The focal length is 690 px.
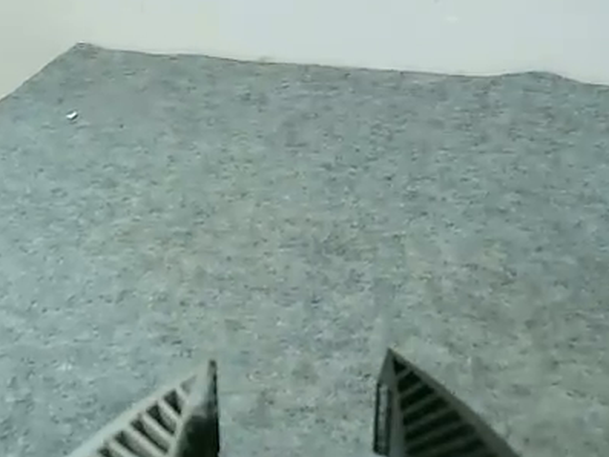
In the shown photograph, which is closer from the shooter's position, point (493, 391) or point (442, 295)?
point (493, 391)

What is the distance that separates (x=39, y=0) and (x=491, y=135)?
1.283 feet

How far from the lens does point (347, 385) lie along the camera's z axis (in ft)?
0.882

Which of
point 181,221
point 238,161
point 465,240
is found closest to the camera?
point 465,240

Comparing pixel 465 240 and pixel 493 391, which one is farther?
pixel 465 240

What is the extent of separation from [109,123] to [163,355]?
0.742 feet

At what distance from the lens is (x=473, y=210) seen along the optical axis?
1.144 ft

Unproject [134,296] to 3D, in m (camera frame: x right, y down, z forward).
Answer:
(-0.081, 0.032, 0.325)

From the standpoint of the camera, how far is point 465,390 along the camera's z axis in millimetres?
262

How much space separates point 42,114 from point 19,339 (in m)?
0.229

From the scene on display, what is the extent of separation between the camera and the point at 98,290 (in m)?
0.332

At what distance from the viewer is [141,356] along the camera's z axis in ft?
0.964

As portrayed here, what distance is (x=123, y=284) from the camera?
333 mm

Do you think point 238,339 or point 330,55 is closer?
point 238,339

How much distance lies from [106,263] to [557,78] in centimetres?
29.6

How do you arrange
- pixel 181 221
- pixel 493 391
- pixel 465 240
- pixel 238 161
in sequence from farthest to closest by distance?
pixel 238 161 > pixel 181 221 > pixel 465 240 > pixel 493 391

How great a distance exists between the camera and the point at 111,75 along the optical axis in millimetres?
528

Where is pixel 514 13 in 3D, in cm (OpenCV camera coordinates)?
(12.8, -13.1, 43.2)

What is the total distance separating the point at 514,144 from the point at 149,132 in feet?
0.741

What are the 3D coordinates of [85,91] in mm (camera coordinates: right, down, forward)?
(-161, -101, 511)

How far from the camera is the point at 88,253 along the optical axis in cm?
35.6

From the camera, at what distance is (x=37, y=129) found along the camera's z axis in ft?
1.548

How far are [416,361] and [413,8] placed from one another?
266 millimetres
